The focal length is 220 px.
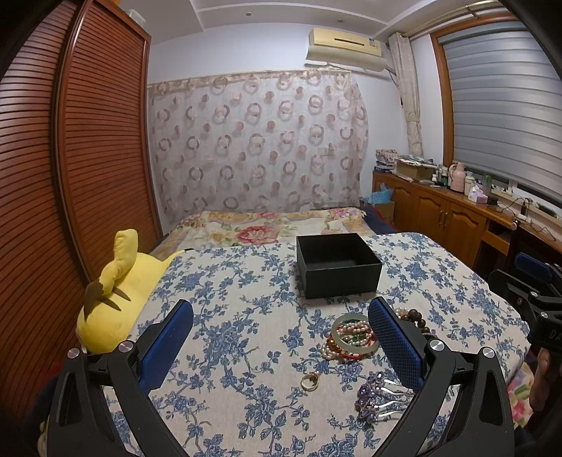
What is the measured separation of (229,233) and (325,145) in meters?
1.449

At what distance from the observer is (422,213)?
1.514m

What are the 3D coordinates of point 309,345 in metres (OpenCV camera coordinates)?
(0.037, 0.137, 0.255)

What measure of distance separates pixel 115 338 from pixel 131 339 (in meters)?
0.227

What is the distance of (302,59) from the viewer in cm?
168.0

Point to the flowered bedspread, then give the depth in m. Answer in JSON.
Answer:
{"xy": [225, 302], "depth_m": 0.339}

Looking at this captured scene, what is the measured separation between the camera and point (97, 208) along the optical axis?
653mm

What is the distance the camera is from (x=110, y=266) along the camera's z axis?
0.452 meters

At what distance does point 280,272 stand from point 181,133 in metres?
2.102

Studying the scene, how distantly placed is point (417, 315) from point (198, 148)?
2.238 metres

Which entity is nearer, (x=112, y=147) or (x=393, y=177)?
(x=112, y=147)

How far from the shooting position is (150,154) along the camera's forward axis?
1.882 meters

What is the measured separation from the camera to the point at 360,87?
184.4cm

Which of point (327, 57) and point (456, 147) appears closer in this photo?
point (456, 147)

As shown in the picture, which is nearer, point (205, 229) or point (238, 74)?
point (205, 229)

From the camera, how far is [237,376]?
21.3 cm

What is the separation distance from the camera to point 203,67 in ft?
5.277

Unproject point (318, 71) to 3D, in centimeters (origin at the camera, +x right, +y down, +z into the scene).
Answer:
(39.1, -175.4, 173.8)
